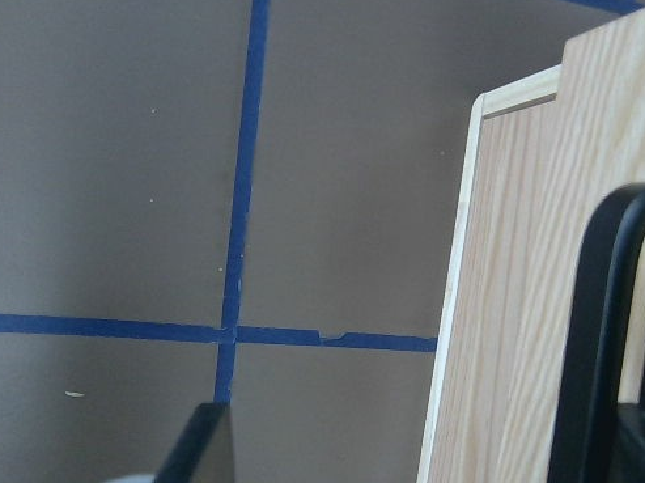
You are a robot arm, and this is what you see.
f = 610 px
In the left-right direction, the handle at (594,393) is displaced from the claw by 3.9 cm right.
